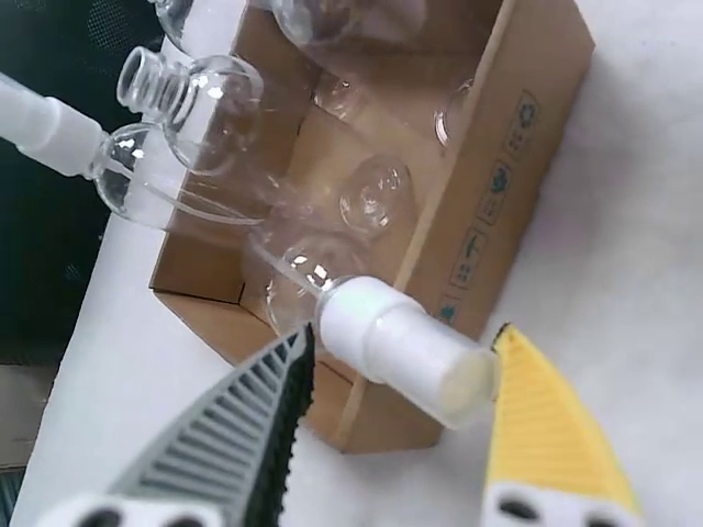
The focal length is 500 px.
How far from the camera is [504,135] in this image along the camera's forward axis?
0.142 meters

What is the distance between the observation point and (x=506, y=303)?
0.547 feet

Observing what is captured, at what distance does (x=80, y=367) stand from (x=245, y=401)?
0.998ft

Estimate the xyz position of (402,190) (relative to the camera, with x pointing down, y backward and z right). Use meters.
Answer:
(-0.027, -0.201, 0.024)

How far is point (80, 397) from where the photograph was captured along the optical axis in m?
0.341

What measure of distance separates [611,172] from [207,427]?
0.453 feet

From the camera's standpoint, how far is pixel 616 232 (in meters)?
0.150

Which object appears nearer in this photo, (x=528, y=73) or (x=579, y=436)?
(x=579, y=436)

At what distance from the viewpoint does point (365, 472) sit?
7.36 inches

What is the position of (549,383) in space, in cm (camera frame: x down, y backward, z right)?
(2.5, -10.0, 4.1)

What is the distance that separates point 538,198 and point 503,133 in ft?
0.119

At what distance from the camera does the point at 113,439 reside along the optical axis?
30.3 centimetres

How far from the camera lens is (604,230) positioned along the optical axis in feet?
0.502

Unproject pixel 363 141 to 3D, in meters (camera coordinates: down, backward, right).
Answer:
(-0.052, -0.222, 0.009)

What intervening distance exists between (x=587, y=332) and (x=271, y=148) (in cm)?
16.1

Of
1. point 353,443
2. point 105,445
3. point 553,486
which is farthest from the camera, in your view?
point 105,445

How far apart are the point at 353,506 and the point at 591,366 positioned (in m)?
0.101

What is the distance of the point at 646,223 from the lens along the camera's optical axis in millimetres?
146

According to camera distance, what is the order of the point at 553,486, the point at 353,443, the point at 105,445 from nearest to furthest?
the point at 553,486, the point at 353,443, the point at 105,445

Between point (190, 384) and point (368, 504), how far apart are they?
0.125m

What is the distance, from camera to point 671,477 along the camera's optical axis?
12.9 centimetres

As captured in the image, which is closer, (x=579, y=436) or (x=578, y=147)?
(x=579, y=436)

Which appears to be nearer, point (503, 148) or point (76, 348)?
point (503, 148)
